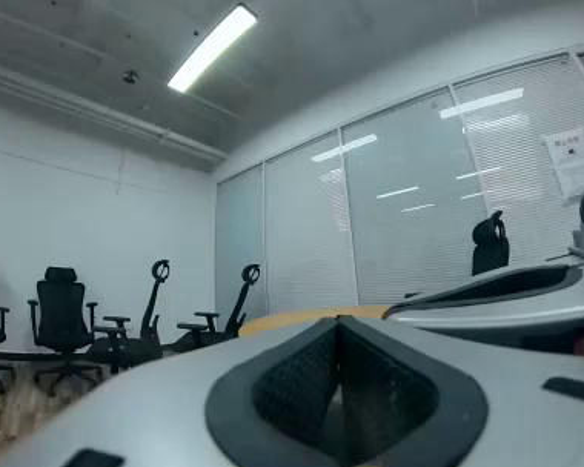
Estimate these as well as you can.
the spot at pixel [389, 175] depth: 171cm.
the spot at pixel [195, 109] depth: 290cm.
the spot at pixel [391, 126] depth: 171cm.
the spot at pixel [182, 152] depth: 338cm.
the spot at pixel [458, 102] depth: 132cm.
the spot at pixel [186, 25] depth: 201cm.
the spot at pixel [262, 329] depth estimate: 122cm.
